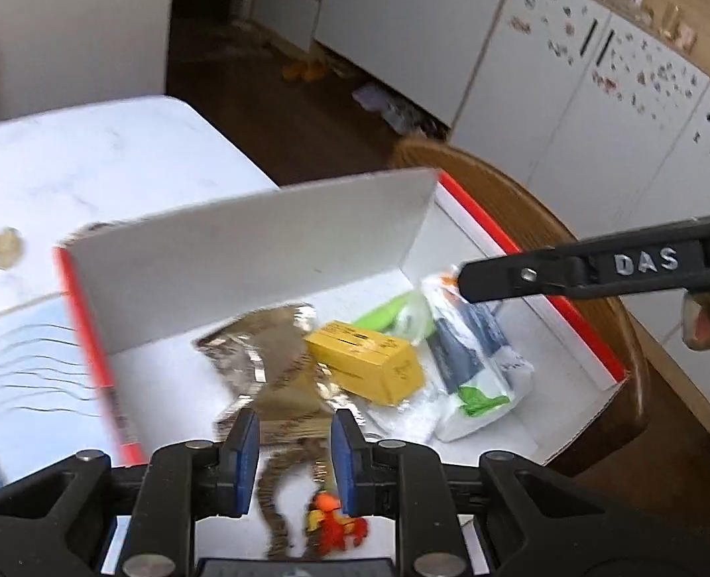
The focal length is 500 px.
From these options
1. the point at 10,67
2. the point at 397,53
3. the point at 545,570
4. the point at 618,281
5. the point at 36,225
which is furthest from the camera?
the point at 397,53

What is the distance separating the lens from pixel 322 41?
2.397m

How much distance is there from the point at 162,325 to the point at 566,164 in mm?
1728

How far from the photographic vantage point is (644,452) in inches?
54.18

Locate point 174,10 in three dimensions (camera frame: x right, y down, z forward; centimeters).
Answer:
(-101.9, -166.4, 248.0)

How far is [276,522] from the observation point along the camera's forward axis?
263 millimetres

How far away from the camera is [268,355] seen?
11.36 inches

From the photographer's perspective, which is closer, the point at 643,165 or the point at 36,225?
the point at 36,225

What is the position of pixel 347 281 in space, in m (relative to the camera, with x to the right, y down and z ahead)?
(-0.006, -0.006, 0.411)

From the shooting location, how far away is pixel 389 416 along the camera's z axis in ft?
1.041

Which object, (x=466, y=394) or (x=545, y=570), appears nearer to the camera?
(x=545, y=570)

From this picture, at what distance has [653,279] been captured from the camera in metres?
0.137

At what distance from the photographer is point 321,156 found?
1.962 meters

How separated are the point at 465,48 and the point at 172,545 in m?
2.091

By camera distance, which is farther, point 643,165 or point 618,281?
point 643,165

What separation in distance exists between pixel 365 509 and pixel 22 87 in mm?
1312

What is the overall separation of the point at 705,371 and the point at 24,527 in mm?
2026

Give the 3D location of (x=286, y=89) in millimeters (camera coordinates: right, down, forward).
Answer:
(-321, -990, 2323)

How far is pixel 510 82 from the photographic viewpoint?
173.7cm

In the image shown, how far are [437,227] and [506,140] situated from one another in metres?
1.648

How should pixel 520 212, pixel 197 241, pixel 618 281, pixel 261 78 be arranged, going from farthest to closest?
1. pixel 261 78
2. pixel 520 212
3. pixel 197 241
4. pixel 618 281

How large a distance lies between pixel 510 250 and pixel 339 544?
22.1 centimetres

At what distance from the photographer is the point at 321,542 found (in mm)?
257
